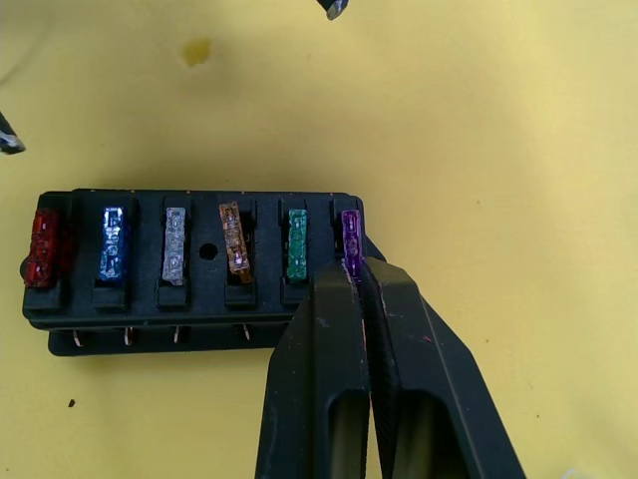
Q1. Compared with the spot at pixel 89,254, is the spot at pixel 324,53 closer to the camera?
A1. No

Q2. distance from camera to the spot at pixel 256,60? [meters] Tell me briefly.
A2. Looks like 0.153 m.

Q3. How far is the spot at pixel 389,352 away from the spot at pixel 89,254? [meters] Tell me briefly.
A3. They're about 0.085 m apart.

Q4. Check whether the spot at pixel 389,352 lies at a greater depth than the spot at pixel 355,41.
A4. No

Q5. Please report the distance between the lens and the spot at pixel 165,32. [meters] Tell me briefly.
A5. 0.151 m, roughly.

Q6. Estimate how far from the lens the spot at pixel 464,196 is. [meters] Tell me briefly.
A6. Approximately 0.150 m.

